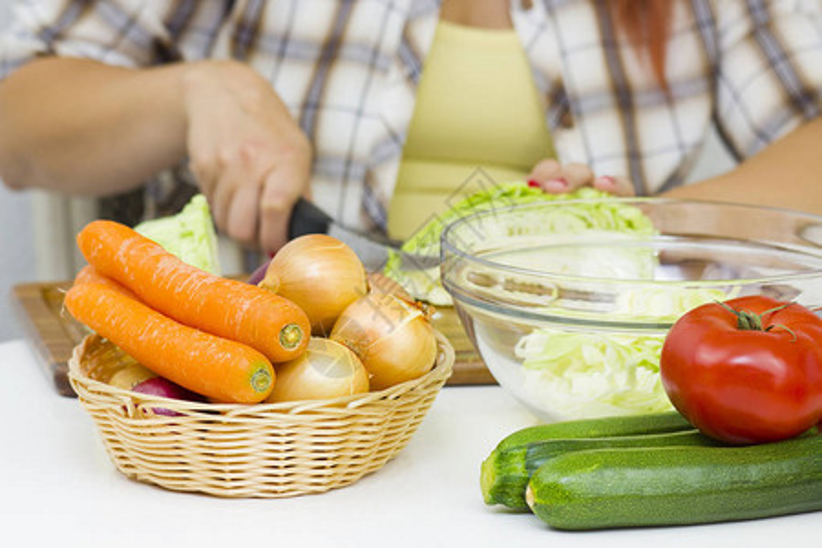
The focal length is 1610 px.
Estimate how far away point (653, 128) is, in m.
2.05
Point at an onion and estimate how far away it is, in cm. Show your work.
Position in the image: (388, 338)
Endpoints: (346, 309), (430, 369)
Size in the image = sqrt((430 - 346)^2 + (369 - 309)^2) = 103 px
True size: about 7.0 cm
Depth = focal length * true size / size in the image = 1610 * 7.0 / 103 = 109.4 cm
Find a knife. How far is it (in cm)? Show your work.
Position in the image: (355, 240)
Endpoints: (291, 214), (435, 267)
Size in the image = sqrt((435 - 291)^2 + (267 - 214)^2) = 153 px
True size: about 14.7 cm
Depth = focal length * true size / size in the image = 1610 * 14.7 / 153 = 154.7 cm
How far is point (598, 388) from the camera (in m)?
1.12
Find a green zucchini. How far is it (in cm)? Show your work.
Position in the image: (536, 453)
Endpoints: (481, 479), (718, 442)
Size in the image = sqrt((718 - 481)^2 + (479 - 442)^2) = 240 px
True size: about 15.1 cm
Depth = focal length * true size / size in the image = 1610 * 15.1 / 240 = 101.3 cm
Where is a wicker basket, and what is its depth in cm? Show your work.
Position in the image: (249, 433)
Endpoints: (95, 422), (410, 437)
Size in the image = sqrt((410 - 95)^2 + (437 - 422)^2) = 315 px
True size: about 20.5 cm
Depth = focal length * true size / size in the image = 1610 * 20.5 / 315 = 104.8 cm
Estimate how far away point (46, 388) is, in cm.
129.1
